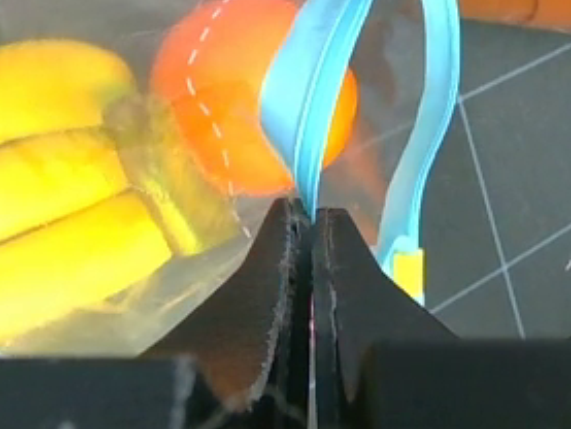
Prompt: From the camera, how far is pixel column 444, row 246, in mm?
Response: The camera is 464 mm from pixel column 444, row 246.

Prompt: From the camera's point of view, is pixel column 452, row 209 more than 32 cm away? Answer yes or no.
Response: Yes.

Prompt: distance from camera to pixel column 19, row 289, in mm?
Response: It's 269 mm away.

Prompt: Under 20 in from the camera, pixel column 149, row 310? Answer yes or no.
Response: Yes.

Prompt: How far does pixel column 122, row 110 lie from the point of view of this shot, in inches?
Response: It's about 11 in away.

